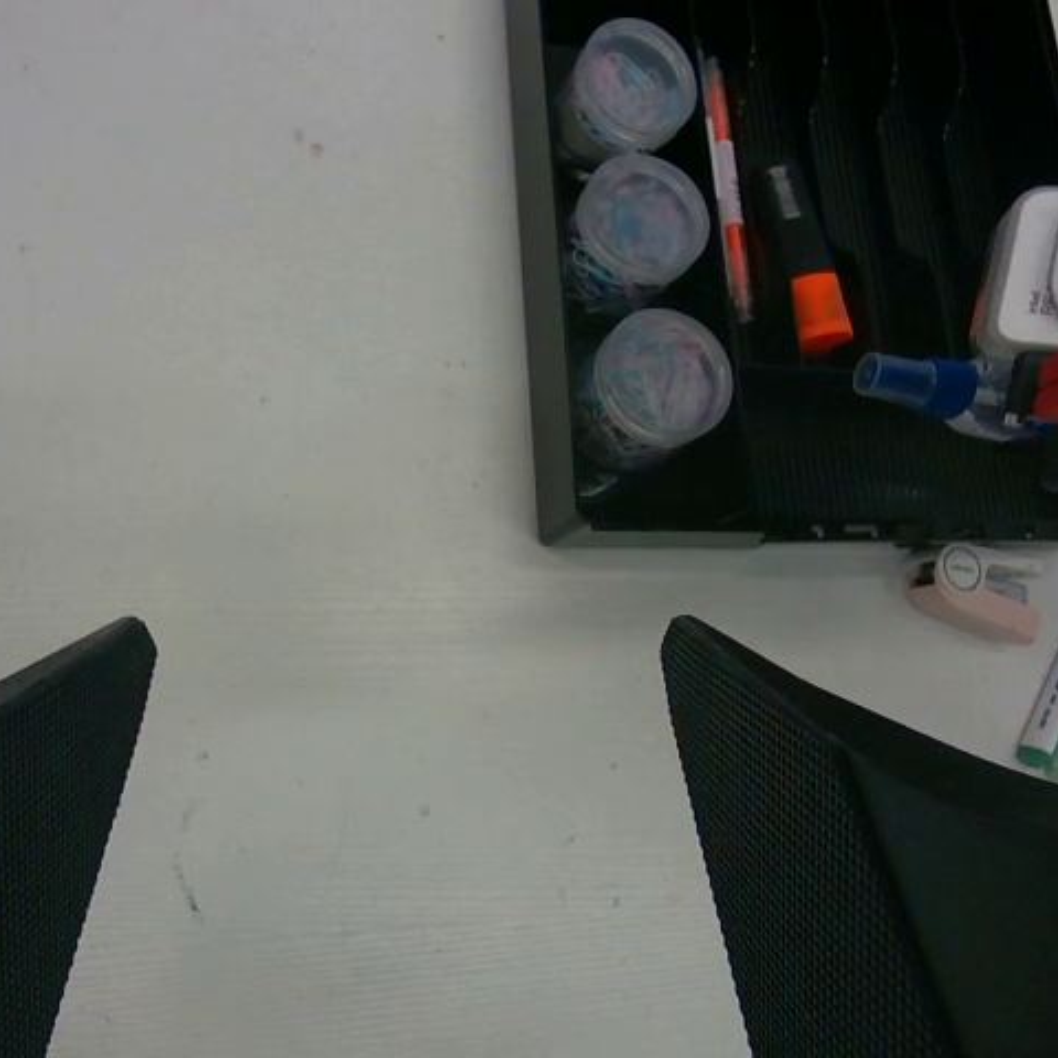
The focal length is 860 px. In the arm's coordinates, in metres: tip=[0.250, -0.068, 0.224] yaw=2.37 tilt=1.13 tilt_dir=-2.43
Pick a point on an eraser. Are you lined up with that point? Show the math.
Eraser: pixel (970, 594)
Spot straight below the gripper: (319, 736)
Gap right in the picture ≈ 0.302 m
Gap up in the picture ≈ 0.067 m
Picture right, in the arm's axes = (cos(yaw), sin(yaw)) = (cos(2.37), sin(2.37)) = (-0.717, 0.697)
Picture up, in the arm's axes = (-sin(yaw), cos(yaw)) = (-0.697, -0.717)
Move = gap right × picture right + gap up × picture up = 0.302 × (-0.717, 0.697) + 0.067 × (-0.697, -0.717) = (-0.263, 0.162) m
Goal = tip + move = (0.250, -0.068) + (-0.263, 0.162) = (-0.013, 0.094) m
Distance to move = √((-0.263)² + 0.162²) = 0.309 m
Lined up (within 0.02 m)? 0.309 ≥ 0.02, so no
